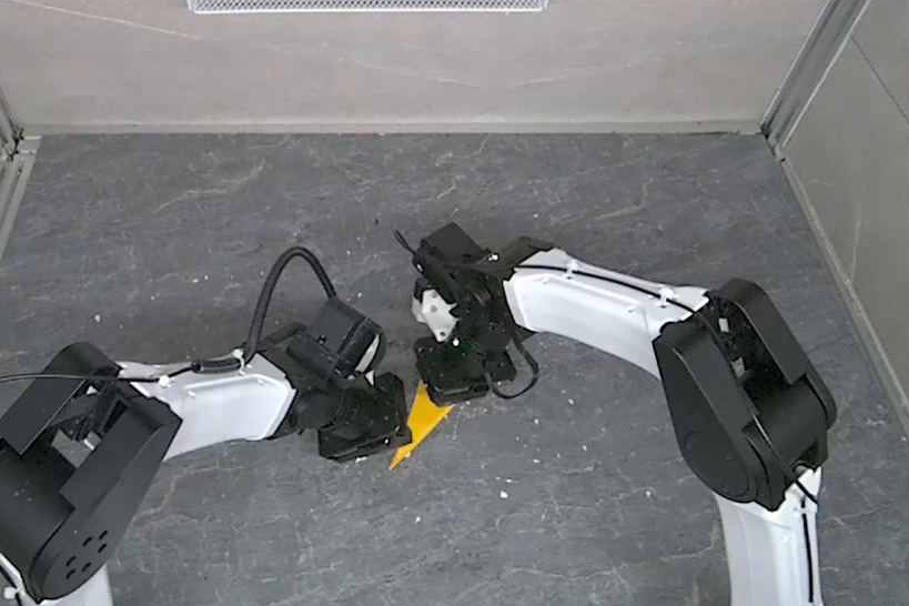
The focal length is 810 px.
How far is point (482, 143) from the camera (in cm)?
122.7
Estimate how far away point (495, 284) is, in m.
0.718
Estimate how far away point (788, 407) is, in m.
0.547
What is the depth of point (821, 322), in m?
1.028
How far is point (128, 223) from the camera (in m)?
1.122
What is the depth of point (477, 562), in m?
0.837
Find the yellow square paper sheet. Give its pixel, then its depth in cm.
(426, 415), 93.7 cm
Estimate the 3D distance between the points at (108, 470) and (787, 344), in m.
0.458
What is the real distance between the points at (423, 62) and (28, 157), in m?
0.613
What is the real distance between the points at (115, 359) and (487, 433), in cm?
45.5
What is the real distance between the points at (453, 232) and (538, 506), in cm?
31.8
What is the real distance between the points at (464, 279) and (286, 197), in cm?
44.9
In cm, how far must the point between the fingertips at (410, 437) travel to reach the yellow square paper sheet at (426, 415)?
4.0
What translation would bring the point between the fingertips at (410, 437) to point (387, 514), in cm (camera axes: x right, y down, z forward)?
-2.6, 7.1, -3.8
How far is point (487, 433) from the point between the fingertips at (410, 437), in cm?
9.2
